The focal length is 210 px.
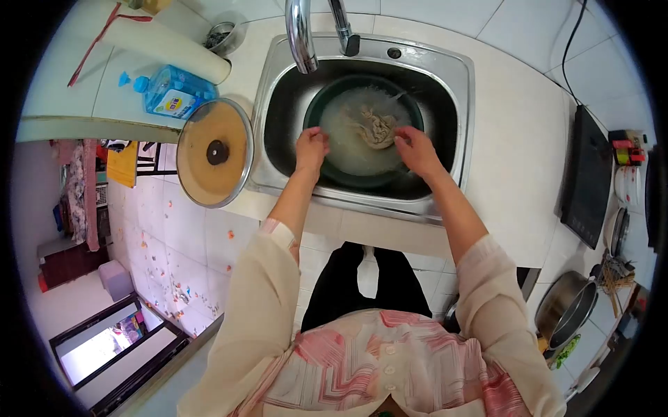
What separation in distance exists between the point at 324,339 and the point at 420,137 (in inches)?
14.60

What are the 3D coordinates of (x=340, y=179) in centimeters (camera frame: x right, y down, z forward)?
(0.8, -4.9, 52.4)

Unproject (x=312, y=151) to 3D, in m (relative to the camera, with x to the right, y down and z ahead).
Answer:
(-0.046, -0.088, 0.388)

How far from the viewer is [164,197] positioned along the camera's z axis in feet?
5.052

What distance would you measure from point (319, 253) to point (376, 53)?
1005 mm

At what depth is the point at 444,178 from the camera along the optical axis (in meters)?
0.326

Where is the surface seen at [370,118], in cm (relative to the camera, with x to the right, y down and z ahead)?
(8.6, -21.1, 52.9)

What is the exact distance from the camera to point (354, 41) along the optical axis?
0.302 m

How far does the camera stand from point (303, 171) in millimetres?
371

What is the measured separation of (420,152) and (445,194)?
0.088 metres

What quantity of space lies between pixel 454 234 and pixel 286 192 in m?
0.285

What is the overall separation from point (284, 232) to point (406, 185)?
1.186 ft

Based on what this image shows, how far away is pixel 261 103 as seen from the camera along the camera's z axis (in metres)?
0.441

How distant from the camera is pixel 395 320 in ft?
0.862

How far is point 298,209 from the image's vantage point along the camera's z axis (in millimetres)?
351

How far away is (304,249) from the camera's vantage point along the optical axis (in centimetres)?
112.7

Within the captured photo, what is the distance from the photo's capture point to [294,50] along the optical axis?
166mm
